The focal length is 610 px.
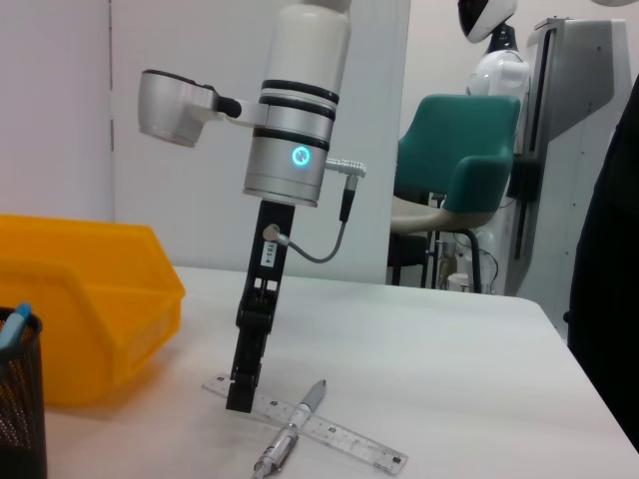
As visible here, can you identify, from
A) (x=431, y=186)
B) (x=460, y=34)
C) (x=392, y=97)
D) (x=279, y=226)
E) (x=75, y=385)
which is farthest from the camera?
(x=460, y=34)

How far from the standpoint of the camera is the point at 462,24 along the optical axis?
2.06m

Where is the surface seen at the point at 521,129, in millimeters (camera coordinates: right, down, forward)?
(694, -375, 2029)

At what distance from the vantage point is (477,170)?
137.8 cm

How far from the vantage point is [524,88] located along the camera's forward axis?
1931 millimetres

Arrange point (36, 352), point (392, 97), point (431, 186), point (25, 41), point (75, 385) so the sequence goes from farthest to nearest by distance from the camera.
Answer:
point (431, 186) > point (392, 97) > point (25, 41) > point (75, 385) > point (36, 352)

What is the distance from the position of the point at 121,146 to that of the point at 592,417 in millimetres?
682

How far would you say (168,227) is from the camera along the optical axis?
2.915 ft

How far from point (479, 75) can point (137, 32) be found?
1.40 meters

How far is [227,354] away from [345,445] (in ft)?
0.61

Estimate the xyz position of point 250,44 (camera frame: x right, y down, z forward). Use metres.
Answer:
(-0.083, -0.264, 0.815)

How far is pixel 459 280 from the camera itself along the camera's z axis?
2.19m

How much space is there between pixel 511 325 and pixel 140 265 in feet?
1.37

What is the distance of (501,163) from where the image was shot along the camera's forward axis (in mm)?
1436

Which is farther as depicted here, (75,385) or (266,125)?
(75,385)

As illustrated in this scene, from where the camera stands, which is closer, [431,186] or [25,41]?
[25,41]

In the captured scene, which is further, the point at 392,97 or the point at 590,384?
the point at 392,97

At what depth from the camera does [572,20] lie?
1.83m

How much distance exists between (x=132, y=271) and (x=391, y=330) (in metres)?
0.28

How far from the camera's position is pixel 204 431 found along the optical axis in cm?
44.8

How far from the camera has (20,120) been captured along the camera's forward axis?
2.178ft

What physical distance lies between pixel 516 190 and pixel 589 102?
0.34 meters

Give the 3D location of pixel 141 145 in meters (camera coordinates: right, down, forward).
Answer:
(-0.242, -0.138, 0.867)
